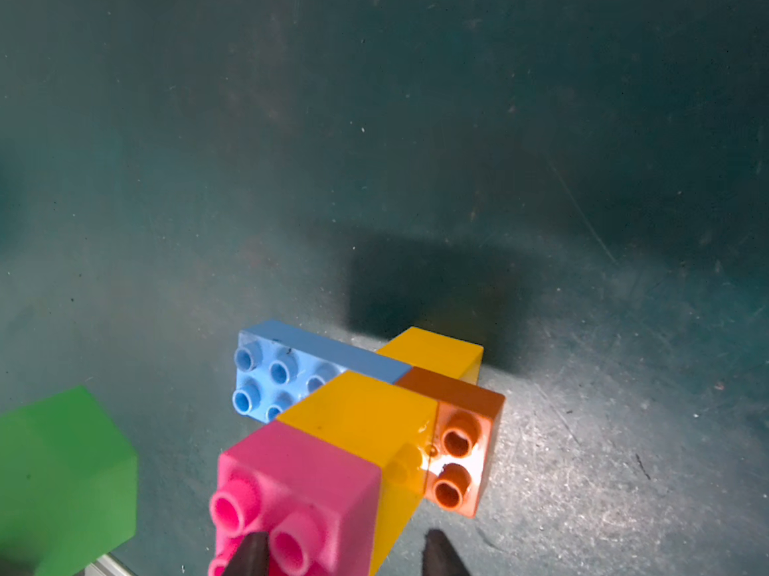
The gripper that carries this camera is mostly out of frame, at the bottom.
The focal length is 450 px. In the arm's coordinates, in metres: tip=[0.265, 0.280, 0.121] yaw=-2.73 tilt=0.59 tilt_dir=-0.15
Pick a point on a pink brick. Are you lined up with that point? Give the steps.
Pink brick: pixel (299, 488)
Spot straight below the gripper: (335, 561)
Gap right in the picture ≈ -0.005 m
Gap up in the picture ≈ 0.016 m
Picture right, in the arm's axes = (cos(yaw), sin(yaw)) = (cos(-2.73), sin(-2.73)) = (-0.916, -0.400)
Picture up, in the arm's axes = (-sin(yaw), cos(yaw)) = (0.400, -0.916)
Move = gap right × picture right + gap up × picture up = -0.005 × (-0.916, -0.400) + 0.016 × (0.400, -0.916) = (0.011, -0.013) m
Target = tip + move = (0.265, 0.280) + (0.011, -0.013) = (0.276, 0.267) m
Distance to move = √(0.011² + (-0.013)²) = 0.017 m
Lined up (within 0.02 m)? 0.017 < 0.02, so yes
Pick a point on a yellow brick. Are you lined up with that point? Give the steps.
Yellow brick: pixel (436, 353)
Spot straight below the gripper: (335, 561)
Gap right in the picture ≈ -0.006 m (as if seen from straight overhead; perspective puts the point's pixel right of the landing spot)
Gap up in the picture ≈ 0.021 m
Picture right, in the arm's axes = (cos(yaw), sin(yaw)) = (cos(-2.73), sin(-2.73)) = (-0.916, -0.400)
Picture up, in the arm's axes = (-sin(yaw), cos(yaw)) = (0.400, -0.916)
Move = gap right × picture right + gap up × picture up = -0.006 × (-0.916, -0.400) + 0.021 × (0.400, -0.916) = (0.014, -0.017) m
Target = tip + move = (0.265, 0.280) + (0.014, -0.017) = (0.279, 0.263) m
Distance to move = √(0.014² + (-0.017)²) = 0.022 m
Lined up (within 0.02 m)? 0.022 ≥ 0.02, so no
